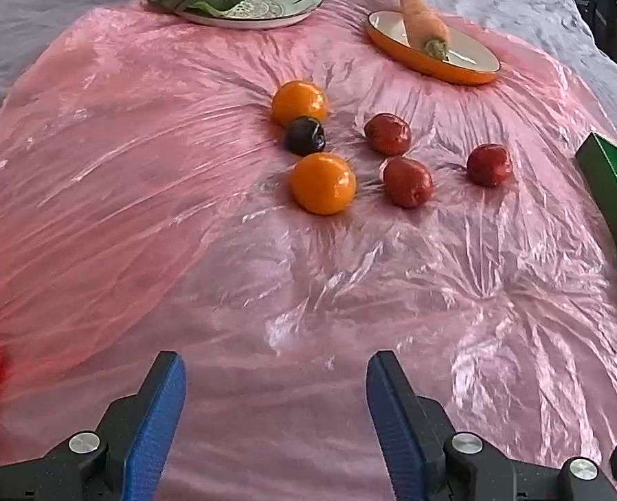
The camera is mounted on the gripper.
what is distance of point (478,137) to the camera
Tell me briefly. Depth: 33.4 centimetres.
For my depth test, please say which of point (73,414) and point (82,43) is the farther object. Tell me briefly. Point (82,43), I'd say.
In this picture, how far from the camera is point (310,149)? Tell me briefly. Depth: 26.9 centimetres.
How far is point (80,220) from where the picture was taken? Tell me briefly. It's roughly 19.8 centimetres from the lens.
checking depth order, point (463,333) or point (527,249) nearer the camera? Tell me briefly. Point (463,333).
